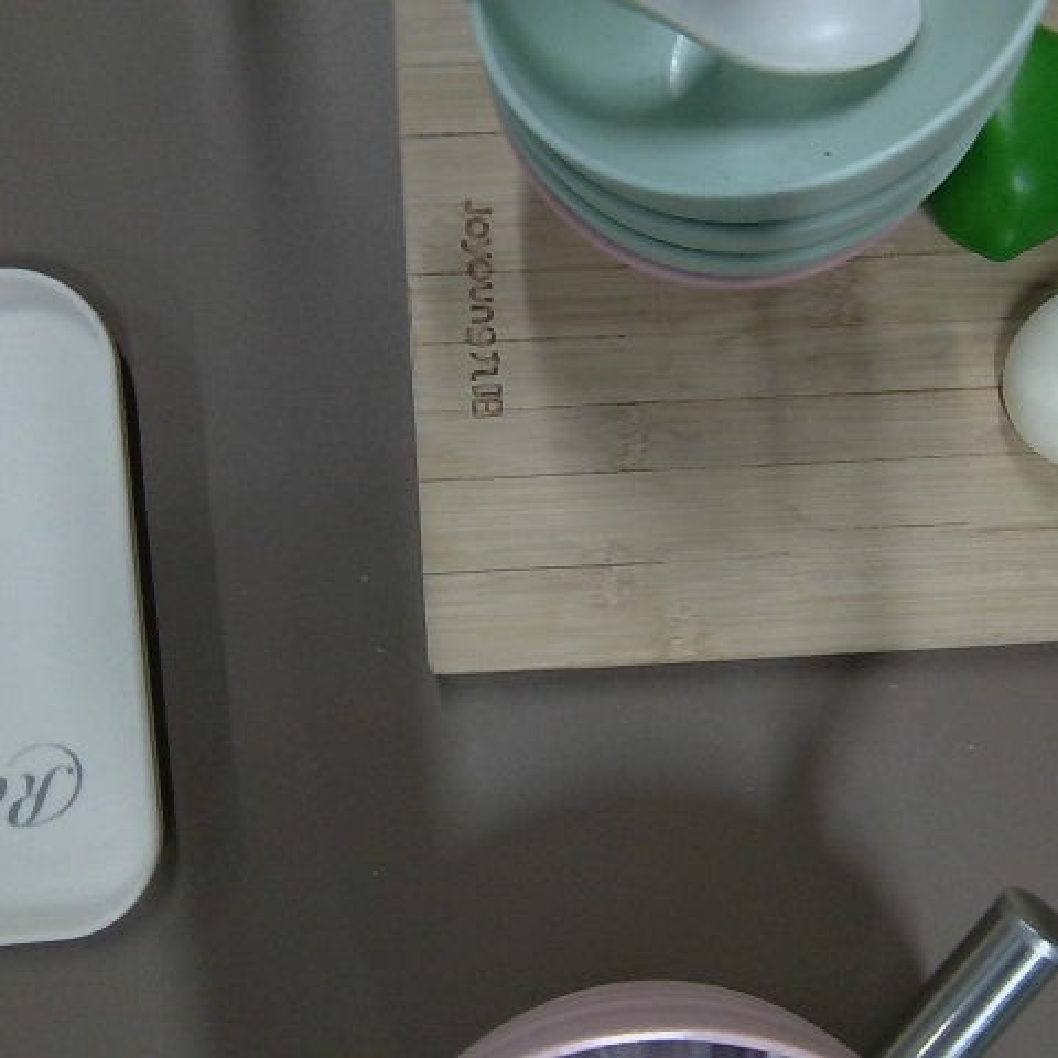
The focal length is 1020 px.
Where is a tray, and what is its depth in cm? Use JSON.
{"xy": [12, 620], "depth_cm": 34.5}
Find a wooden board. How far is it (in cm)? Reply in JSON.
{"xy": [794, 441], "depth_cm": 33.4}
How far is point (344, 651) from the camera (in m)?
0.35
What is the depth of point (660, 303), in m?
0.33
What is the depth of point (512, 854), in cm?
35.1
